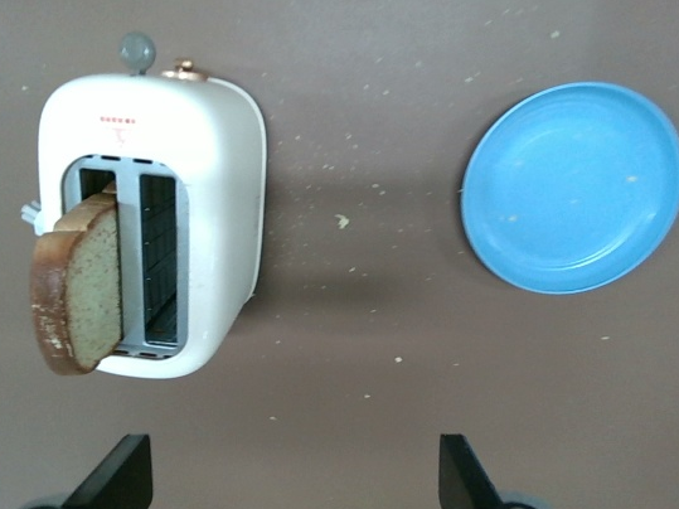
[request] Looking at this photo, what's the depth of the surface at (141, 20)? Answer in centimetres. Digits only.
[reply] 43.9
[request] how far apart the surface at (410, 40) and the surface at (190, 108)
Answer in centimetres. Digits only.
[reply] 22.7
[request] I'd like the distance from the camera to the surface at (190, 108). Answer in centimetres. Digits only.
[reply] 31.3
